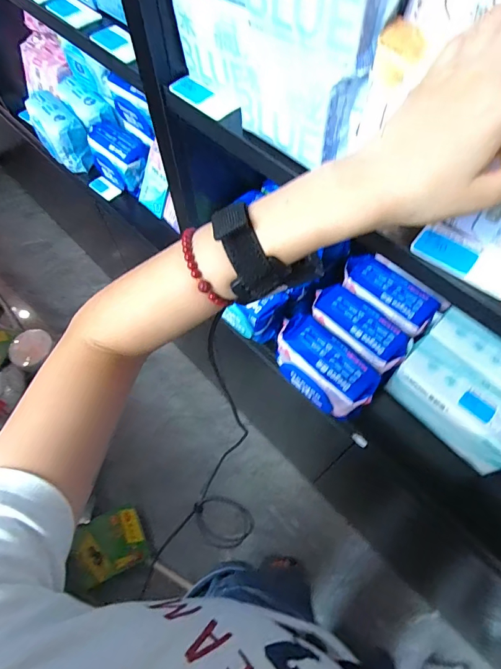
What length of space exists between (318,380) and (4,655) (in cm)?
50.5

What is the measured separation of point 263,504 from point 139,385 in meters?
0.629

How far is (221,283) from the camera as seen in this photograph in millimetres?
240

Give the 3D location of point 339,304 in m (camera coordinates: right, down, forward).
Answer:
(0.154, -0.052, 0.669)

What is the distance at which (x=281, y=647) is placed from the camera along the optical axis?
9.05 inches

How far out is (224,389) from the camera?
1.487 m

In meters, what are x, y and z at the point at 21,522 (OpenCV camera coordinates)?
(-0.107, 0.088, 0.180)

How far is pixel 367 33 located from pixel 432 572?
133.6cm

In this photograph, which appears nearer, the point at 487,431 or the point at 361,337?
the point at 487,431

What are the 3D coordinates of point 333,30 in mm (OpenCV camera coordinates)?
(56, -206, 263)

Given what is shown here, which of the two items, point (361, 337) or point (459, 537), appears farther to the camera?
point (459, 537)

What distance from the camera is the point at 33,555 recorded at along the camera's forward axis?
0.180 metres

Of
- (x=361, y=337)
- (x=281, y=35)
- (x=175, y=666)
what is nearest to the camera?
(x=175, y=666)

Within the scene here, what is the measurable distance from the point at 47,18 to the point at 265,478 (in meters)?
1.243

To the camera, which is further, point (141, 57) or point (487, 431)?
point (487, 431)

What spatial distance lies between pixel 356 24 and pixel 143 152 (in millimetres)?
684

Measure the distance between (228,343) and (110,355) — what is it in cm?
119.8

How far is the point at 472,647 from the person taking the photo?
1.056 metres

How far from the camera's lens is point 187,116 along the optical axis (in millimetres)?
437

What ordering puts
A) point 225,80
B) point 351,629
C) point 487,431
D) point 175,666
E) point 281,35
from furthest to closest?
point 351,629 > point 487,431 > point 225,80 > point 281,35 > point 175,666

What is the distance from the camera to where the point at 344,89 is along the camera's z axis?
0.955ft

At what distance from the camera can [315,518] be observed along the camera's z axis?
123.3 cm

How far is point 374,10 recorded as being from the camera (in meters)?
0.254
